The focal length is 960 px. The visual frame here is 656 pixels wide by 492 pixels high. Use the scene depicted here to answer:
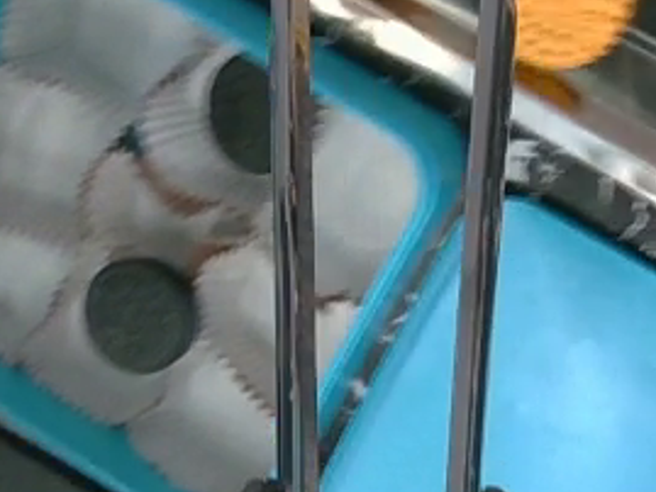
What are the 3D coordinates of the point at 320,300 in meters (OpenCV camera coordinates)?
(-0.003, 0.022, 0.371)

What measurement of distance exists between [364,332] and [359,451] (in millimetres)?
62

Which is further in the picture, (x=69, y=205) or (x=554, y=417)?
(x=69, y=205)

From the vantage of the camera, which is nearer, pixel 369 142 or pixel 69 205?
pixel 369 142

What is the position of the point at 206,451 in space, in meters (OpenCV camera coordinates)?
(-0.052, 0.088, 0.404)

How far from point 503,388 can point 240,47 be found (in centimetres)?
16.4

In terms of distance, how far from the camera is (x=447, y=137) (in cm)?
35.0

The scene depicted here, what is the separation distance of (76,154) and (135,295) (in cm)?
6.1

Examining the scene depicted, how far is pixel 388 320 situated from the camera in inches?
15.05

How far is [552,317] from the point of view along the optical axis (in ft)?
1.20

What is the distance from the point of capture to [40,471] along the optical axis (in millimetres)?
470

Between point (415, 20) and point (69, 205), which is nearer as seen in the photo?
point (415, 20)

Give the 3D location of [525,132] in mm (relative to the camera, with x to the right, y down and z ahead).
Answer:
(73, -41, 357)

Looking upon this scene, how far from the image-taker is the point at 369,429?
0.40m

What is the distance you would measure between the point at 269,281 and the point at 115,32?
0.373 feet

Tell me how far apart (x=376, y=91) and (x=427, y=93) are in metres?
0.02

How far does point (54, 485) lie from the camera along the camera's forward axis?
0.47 meters

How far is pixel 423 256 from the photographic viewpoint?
36.4 cm

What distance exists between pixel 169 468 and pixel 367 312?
4.45 inches

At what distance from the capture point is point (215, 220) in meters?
0.38

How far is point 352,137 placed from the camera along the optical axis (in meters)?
0.36
